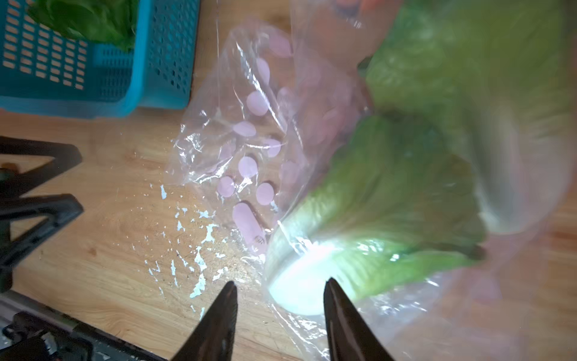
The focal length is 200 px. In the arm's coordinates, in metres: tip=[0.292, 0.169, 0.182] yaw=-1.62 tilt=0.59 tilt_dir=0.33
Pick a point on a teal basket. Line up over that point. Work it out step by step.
Teal basket: at (63, 77)
Spot straight below the gripper: (314, 232)
Gap right in the picture ≈ -0.379 m
Gap up in the picture ≈ 0.207 m
Picture right, in the arm's axes = (cos(yaw), sin(yaw)) = (cos(-1.62), sin(-1.62)) = (-0.049, -0.999)
Picture up, in the arm's axes = (-sin(yaw), cos(yaw)) = (0.999, -0.049)
Move = gap right × picture right + gap up × picture up = -0.379 × (-0.049, -0.999) + 0.207 × (0.999, -0.049) = (0.225, 0.368) m
Target = tip + move = (0.292, 0.169) + (0.225, 0.368) = (0.517, 0.537) m
Length of the move = √(0.225² + 0.368²) = 0.431 m
Already lined up (within 0.02 m)? 0.431 ≥ 0.02, so no
